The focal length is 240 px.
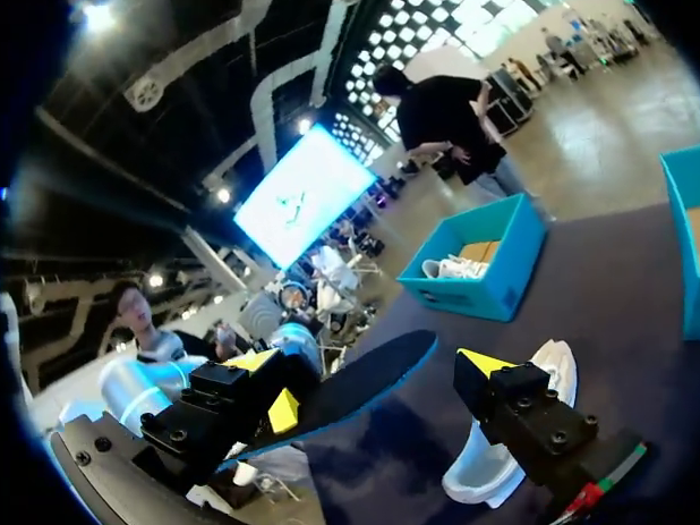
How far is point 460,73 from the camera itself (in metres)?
3.516

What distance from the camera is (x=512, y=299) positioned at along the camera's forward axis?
433mm

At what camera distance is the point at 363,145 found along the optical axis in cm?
634.4

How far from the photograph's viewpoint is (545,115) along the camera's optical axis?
111.65 inches

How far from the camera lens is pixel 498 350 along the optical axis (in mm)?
402

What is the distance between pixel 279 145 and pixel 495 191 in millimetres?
6342

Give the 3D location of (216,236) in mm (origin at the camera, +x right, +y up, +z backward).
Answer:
(-3669, 718, -5811)

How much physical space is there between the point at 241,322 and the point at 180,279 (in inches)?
183.85

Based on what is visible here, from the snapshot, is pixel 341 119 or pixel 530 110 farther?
pixel 341 119

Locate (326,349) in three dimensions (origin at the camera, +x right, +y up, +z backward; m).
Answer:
(-0.316, -1.133, -2.962)

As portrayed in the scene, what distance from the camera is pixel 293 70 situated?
423.0 centimetres

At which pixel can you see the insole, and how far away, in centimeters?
(372, 384), 15.9 centimeters

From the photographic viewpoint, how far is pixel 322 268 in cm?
274.9

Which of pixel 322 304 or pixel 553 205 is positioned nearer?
pixel 553 205

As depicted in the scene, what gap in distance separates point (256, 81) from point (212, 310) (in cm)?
544.1

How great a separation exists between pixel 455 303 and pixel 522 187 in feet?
3.434

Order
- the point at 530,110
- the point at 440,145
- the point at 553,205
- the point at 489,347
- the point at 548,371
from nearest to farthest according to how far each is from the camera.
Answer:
1. the point at 548,371
2. the point at 489,347
3. the point at 440,145
4. the point at 553,205
5. the point at 530,110

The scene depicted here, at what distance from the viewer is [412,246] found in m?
3.708
